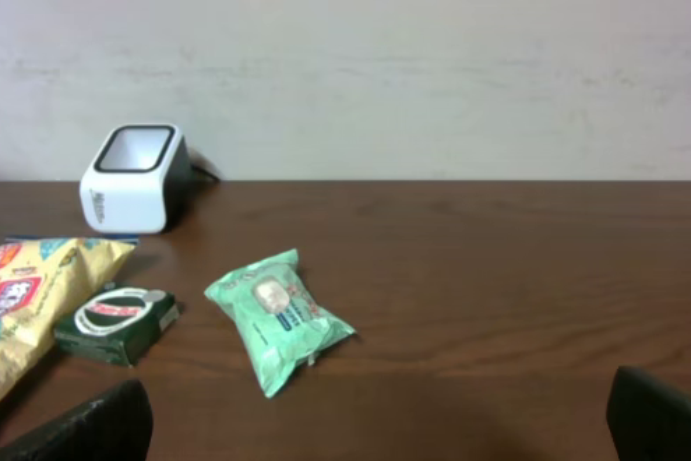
Would sliding the mint-green packet seen at (286, 327) a little rightward in the image bring it nearer to the white barcode scanner? No
If the photo were rotated 180 degrees, which side of the mint-green packet seen at (286, 327) would the yellow wipes pack be on, right or left? Right
In the OpenGL convention, where the camera looks down the negative z axis, which object has the more negative z value, the white barcode scanner or the mint-green packet seen at (286, 327)? The white barcode scanner
Scanning sideways across the image, starting from which edge, left or right, would the white barcode scanner turn up later? Right
Pulling the yellow wipes pack toward the side edge of the photo it's farthest from: left or right? Right
